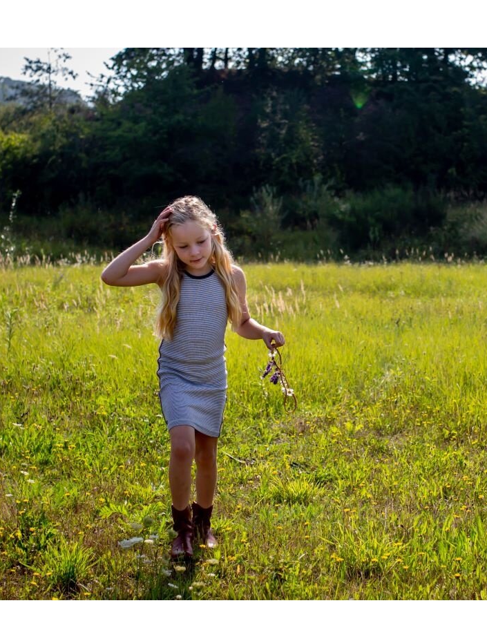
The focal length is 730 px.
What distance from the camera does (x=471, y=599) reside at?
3.50 meters

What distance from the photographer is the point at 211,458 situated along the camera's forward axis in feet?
13.1

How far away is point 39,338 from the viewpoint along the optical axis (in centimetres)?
781

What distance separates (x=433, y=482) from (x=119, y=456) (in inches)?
86.7

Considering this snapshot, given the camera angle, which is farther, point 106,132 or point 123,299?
point 106,132

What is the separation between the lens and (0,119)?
3865 cm

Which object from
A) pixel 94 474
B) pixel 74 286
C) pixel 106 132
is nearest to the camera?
pixel 94 474

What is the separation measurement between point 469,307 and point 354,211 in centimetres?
1544

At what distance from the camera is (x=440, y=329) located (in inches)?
331

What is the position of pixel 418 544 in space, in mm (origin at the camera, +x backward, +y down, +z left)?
(-3925, 1267, -950)

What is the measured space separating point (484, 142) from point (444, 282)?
59.7 feet

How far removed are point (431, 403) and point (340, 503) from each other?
1984 mm

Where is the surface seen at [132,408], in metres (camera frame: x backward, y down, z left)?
(-6.07, 0.81, 0.93)

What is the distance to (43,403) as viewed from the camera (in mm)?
6224

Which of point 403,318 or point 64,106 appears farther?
point 64,106

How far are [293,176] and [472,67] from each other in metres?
8.44

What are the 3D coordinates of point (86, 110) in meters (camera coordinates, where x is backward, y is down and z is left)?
(-31.79, -8.76, 6.88)

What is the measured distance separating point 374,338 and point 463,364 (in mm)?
1280

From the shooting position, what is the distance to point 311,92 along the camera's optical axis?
3109 cm

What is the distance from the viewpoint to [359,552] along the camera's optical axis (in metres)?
3.82

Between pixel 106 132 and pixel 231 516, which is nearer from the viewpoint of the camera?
pixel 231 516

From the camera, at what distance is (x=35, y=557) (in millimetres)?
3882

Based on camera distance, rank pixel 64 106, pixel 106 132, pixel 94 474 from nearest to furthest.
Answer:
pixel 94 474 < pixel 106 132 < pixel 64 106
